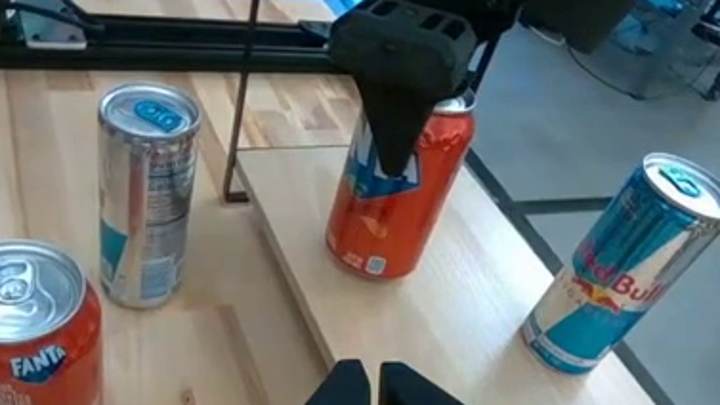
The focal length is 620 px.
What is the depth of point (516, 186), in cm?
227.2
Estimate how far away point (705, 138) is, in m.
2.990
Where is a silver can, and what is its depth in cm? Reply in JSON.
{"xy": [149, 113], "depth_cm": 32.6}
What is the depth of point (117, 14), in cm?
67.0
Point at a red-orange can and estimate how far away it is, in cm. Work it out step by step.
Location: (388, 205)
Edge pixels: (347, 160), (447, 194)
Size in the image = √((447 - 347)² + (194 - 160)²) = 106 px
Real size ≈ 6.2 cm
Distance = focal length × real size / size in the image = 620 × 6.2 / 106 = 36.3 cm
